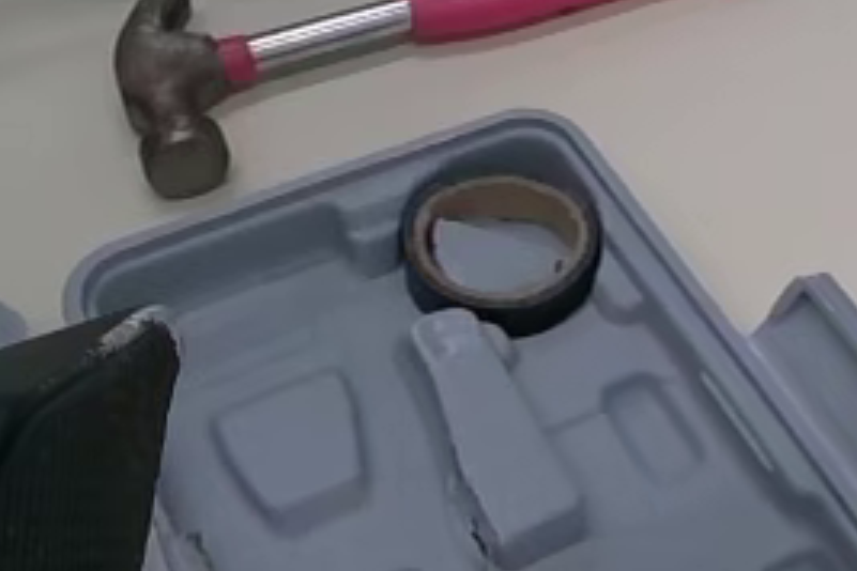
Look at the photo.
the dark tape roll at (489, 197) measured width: 0.044 meters.
